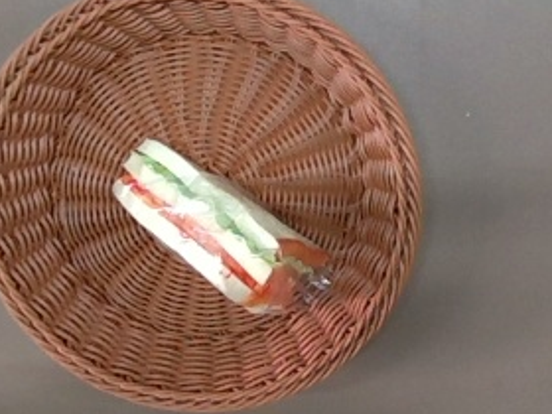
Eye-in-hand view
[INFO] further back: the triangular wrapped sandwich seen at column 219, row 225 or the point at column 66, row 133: The point at column 66, row 133.
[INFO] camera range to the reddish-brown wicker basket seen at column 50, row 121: 55 centimeters.
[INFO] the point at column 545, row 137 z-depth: 54 centimeters.
